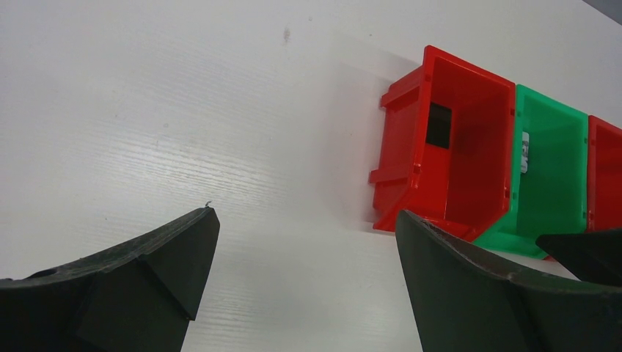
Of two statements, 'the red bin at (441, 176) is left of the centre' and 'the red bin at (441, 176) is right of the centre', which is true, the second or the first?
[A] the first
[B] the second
[B] the second
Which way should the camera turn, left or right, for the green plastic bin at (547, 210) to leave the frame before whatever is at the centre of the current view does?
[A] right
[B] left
[B] left
